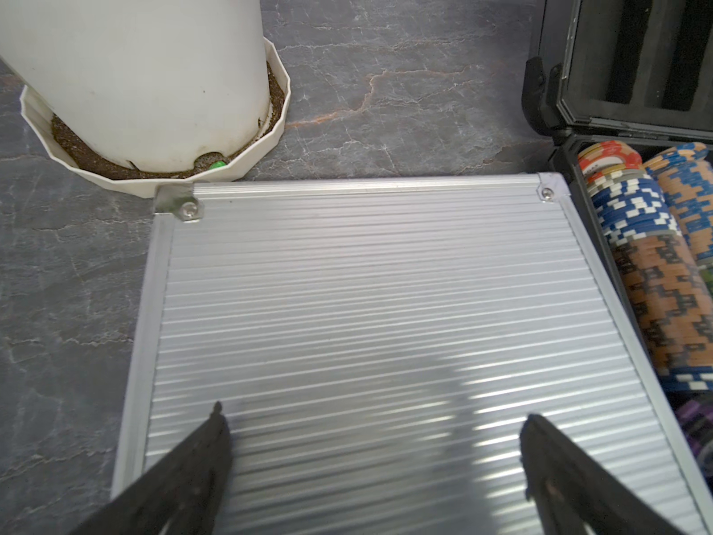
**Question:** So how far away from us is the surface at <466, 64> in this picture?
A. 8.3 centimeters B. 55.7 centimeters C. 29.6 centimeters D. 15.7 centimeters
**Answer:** C. 29.6 centimeters

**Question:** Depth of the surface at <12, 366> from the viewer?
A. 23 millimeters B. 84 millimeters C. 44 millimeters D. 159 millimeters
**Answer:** D. 159 millimeters

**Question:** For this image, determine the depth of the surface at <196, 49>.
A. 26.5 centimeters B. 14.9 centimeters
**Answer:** B. 14.9 centimeters

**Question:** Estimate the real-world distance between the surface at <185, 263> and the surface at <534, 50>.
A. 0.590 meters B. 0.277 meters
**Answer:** B. 0.277 meters

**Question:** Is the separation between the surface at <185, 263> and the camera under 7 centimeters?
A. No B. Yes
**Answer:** A. No

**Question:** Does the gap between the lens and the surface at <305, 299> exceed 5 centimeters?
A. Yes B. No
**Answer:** A. Yes

